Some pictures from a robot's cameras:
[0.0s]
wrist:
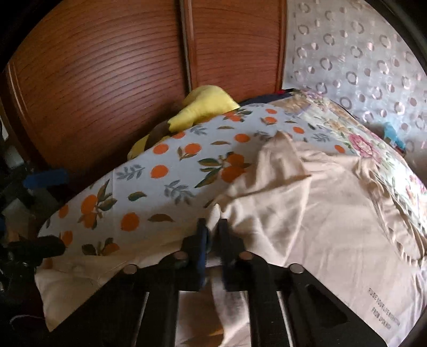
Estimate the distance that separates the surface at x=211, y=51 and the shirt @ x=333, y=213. Around 71 centimetres
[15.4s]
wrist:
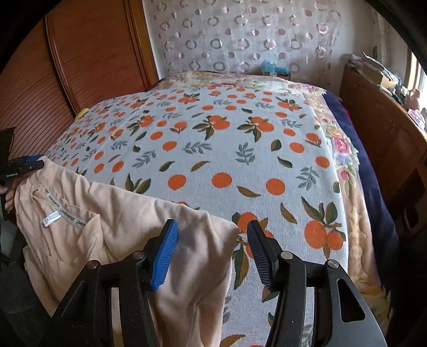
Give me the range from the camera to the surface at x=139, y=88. Around 108 centimetres
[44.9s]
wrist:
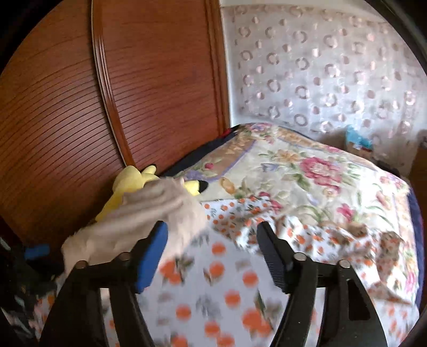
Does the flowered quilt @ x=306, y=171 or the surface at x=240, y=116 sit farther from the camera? The surface at x=240, y=116
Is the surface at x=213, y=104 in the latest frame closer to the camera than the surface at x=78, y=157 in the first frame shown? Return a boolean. False
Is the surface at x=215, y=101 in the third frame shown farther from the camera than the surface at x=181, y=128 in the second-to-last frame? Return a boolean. True
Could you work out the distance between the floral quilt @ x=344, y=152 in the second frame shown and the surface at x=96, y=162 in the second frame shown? Around 81 centimetres
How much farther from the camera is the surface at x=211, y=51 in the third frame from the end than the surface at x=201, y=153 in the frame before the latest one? 32 centimetres
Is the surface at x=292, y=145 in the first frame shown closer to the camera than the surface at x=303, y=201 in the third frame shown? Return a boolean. True
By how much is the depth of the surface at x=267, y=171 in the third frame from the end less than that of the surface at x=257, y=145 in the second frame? 5 centimetres
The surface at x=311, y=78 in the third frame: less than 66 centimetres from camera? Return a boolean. False
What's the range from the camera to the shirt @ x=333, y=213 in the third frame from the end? Around 13 centimetres
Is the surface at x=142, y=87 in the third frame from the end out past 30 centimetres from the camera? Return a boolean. True
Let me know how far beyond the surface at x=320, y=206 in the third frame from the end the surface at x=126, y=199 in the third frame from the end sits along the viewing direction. Around 2 centimetres
